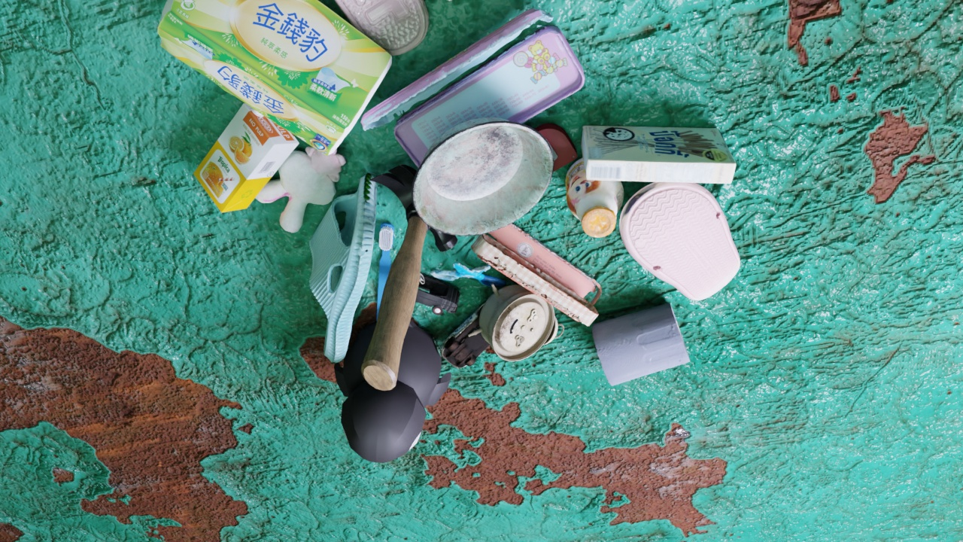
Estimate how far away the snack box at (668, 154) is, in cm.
73.3
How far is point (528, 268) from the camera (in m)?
0.810
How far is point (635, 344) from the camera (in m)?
0.863
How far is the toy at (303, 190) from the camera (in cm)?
80.3
